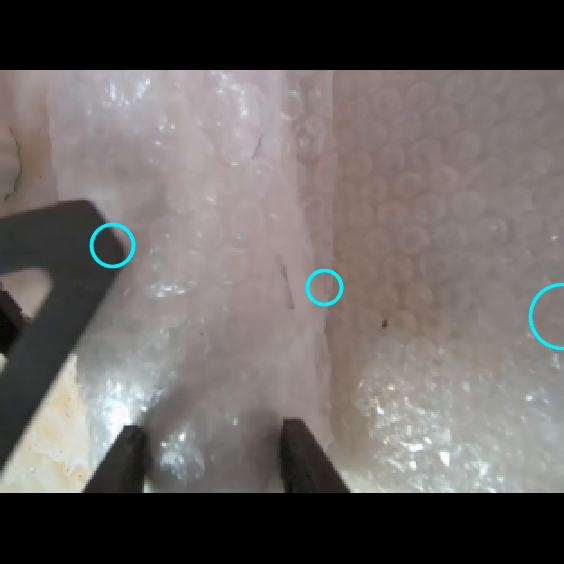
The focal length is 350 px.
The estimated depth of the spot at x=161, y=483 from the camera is 0.087 metres.
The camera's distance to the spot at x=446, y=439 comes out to 0.149 metres.
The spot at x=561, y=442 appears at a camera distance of 0.138 metres.
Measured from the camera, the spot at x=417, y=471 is 0.153 metres away.
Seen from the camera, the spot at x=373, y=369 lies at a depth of 0.154 metres.
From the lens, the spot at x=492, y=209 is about 0.135 metres away.
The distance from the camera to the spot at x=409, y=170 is 0.140 metres.
